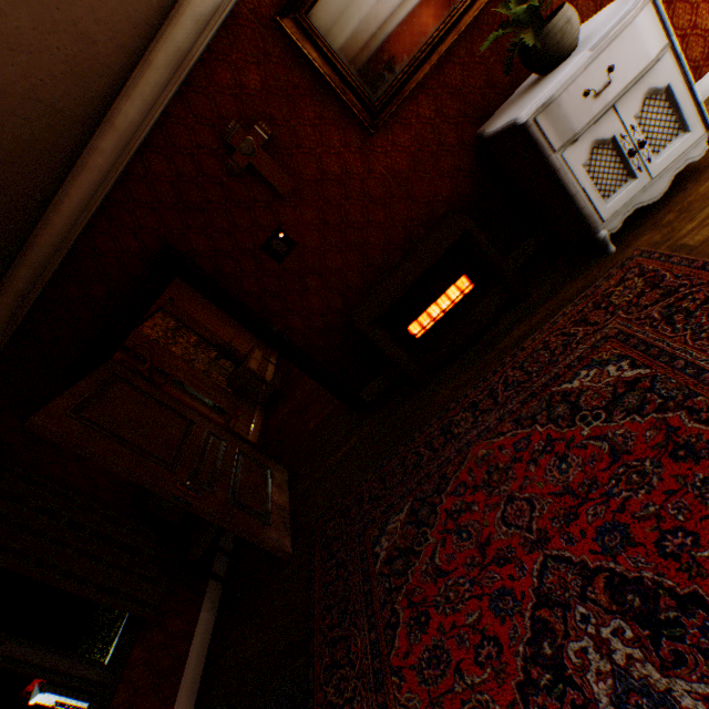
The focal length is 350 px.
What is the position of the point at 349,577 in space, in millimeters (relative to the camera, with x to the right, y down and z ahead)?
(-35, 1557, 2473)

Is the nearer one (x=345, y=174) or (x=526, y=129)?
(x=526, y=129)

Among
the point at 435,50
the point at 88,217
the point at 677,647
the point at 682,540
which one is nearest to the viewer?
the point at 677,647

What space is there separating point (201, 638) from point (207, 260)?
3.40m

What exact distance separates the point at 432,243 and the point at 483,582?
7.53 ft

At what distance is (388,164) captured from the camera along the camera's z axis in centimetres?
291

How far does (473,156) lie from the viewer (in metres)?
2.94

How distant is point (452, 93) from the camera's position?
2740mm

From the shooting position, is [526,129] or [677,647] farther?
[526,129]

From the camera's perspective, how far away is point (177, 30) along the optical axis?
2.37 metres

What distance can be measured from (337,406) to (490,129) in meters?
3.17

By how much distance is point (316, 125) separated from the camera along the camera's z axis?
9.01 feet

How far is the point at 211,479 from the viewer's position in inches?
126

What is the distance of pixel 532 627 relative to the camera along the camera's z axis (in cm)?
152

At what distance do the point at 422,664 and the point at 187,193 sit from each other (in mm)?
3467

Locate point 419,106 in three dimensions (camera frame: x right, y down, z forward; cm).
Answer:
(50, -192, 276)

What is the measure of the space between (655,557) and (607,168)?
2.32 meters

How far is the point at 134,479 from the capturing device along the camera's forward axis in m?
2.66

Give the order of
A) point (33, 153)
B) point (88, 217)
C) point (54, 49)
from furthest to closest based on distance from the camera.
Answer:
point (88, 217)
point (33, 153)
point (54, 49)

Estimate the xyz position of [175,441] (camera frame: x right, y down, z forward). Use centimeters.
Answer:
(-163, 79, 323)

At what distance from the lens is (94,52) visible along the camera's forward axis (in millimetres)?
2035

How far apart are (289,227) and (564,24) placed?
220 cm

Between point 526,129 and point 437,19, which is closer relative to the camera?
point 526,129
